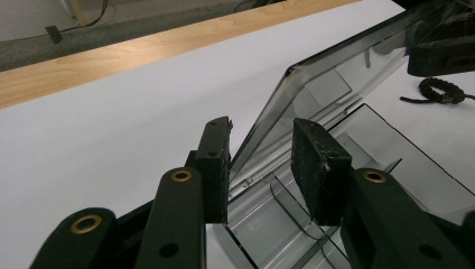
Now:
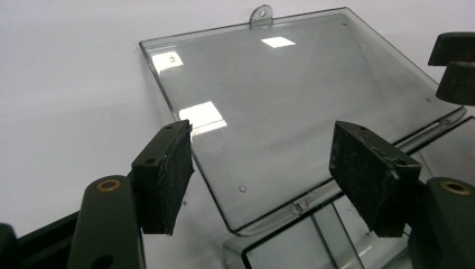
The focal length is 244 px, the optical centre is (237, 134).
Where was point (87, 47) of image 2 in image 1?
[105, 134]
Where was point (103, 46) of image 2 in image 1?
[114, 131]
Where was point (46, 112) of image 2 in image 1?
[87, 179]
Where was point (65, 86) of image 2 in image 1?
[95, 161]
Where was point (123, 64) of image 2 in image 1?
[129, 138]
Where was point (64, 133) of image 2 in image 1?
[100, 190]
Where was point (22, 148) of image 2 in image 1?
[76, 204]
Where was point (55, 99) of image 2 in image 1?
[91, 170]
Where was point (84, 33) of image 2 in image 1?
[101, 126]
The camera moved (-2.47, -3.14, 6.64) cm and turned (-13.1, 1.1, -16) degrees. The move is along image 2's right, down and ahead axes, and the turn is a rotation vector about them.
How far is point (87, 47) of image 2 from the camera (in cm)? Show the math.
Match in image 1: (105, 134)
Lens distortion: small
With the camera's turn undone = (105, 134) rotated by (13.1, -1.1, 16) degrees = (106, 38)
Disparity in x = 106 - 87 = 19 px
Pixels from centre = 106 - 237 = -131 px
Depth = (focal length * move right - pixels from centre * move ahead) / disparity = (244 * (-2.47) - (-131) * 6.64) / 19 = (-602.68 - (-869.84)) / 19 = 267.16 / 19 = 14.1 cm
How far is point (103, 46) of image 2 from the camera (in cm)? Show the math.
Match in image 1: (114, 131)
Lens distortion: small
With the camera's turn undone = (114, 131) rotated by (13.1, -1.1, 16) degrees = (116, 37)
Disparity in x = 116 - 103 = 13 px
Pixels from centre = 116 - 237 = -121 px
Depth = (focal length * move right - pixels from centre * move ahead) / disparity = (244 * (-2.47) - (-121) * 6.64) / 13 = (-602.68 - (-803.44)) / 13 = 200.76 / 13 = 15.4 cm
